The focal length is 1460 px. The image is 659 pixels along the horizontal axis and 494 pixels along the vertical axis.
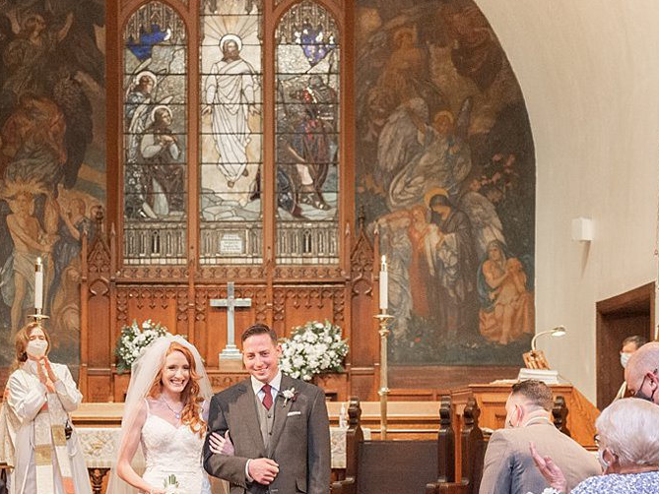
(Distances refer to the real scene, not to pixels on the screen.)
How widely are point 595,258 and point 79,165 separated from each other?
17.7ft

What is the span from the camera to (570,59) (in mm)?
13469

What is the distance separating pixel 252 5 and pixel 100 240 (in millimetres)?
2965

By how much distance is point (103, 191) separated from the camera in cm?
1499

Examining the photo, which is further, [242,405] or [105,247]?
[105,247]

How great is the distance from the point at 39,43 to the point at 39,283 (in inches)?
184

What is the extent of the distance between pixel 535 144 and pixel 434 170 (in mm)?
1063

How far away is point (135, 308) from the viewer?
14669mm

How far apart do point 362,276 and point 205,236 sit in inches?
66.4

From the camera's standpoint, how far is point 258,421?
6.24 metres

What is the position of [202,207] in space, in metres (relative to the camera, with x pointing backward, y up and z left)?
(-15.08, 0.41, 1.32)

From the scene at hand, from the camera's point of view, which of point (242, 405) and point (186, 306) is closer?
point (242, 405)

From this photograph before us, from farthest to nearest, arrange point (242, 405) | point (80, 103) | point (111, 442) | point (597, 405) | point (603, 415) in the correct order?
point (80, 103)
point (597, 405)
point (111, 442)
point (242, 405)
point (603, 415)

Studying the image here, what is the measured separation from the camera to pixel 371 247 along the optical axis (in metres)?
14.9

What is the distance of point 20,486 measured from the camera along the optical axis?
8.61m

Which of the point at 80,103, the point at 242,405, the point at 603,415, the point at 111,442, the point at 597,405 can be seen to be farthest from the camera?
the point at 80,103

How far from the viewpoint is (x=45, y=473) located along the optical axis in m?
9.25

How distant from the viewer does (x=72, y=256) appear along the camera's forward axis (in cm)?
1488

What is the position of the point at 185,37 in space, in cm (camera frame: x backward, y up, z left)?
(-1527, 219, 151)

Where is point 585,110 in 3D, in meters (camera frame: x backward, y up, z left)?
(-13.30, 1.22, -2.28)

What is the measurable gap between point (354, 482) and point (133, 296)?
18.3 feet

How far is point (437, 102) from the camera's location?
15.3 metres

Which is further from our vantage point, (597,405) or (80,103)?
(80,103)
